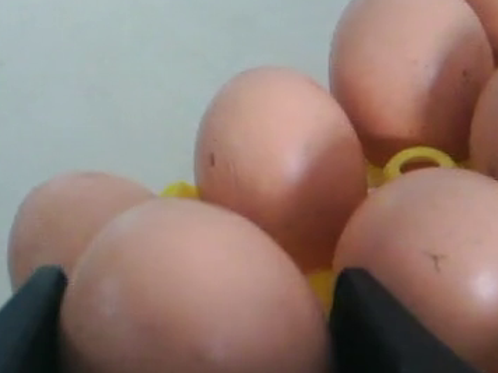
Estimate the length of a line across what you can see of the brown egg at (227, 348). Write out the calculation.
Real span ~ 3.8 cm
Opposite edges: (63, 348), (329, 348)
Span in the image = 329 - 63 = 266 px
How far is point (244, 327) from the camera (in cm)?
9.1
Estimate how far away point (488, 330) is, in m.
0.115
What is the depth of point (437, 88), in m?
0.167
